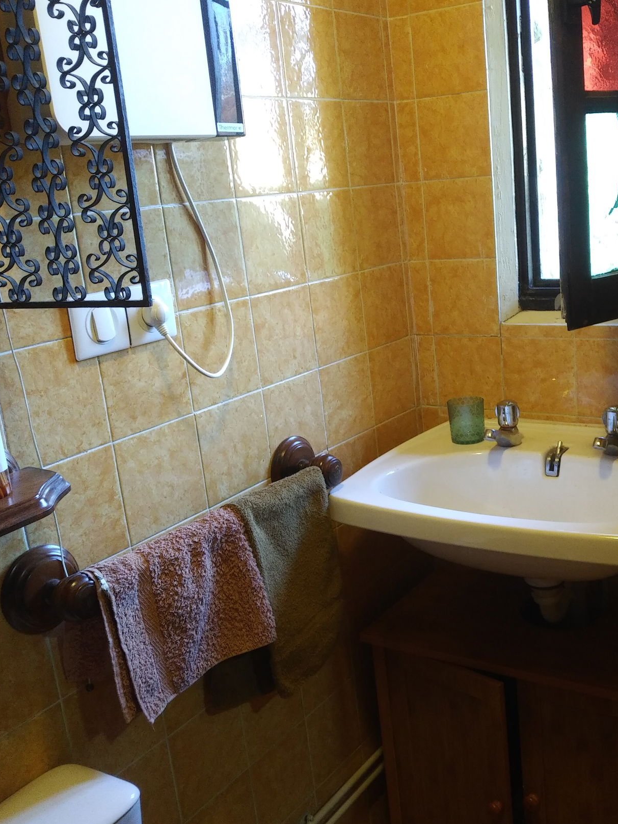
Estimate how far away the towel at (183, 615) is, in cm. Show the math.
Endpoints: (64, 668), (262, 578)
Physical size ~ 29.0 cm
Size in the image = sqrt((262 - 64)**2 + (668 - 578)**2) = 217 px
Focal length ~ 850 px
Depth = focal length * physical size / size in the image = 850 * 29.0 / 217 = 113.6 cm
